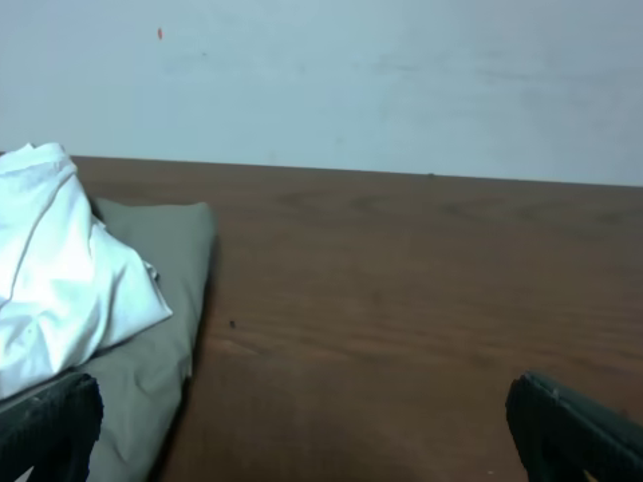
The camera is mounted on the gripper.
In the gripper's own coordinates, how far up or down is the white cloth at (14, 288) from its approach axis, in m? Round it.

0.06 metres down

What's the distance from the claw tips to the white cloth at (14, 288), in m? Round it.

0.23 metres

